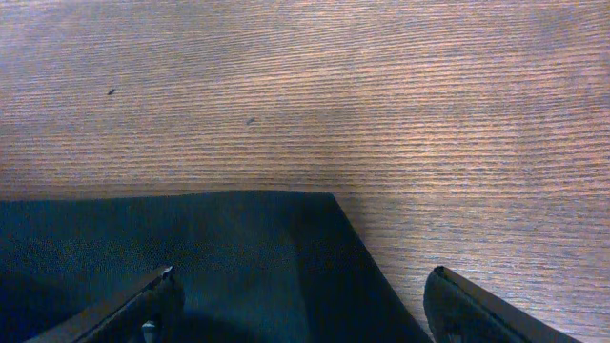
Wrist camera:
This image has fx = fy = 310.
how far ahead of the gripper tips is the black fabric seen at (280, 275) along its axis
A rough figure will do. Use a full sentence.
Along the tool axis, the black fabric seen at (280, 275) sits beyond the tool tip by 3 centimetres.
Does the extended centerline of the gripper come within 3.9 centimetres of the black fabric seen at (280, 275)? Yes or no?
Yes
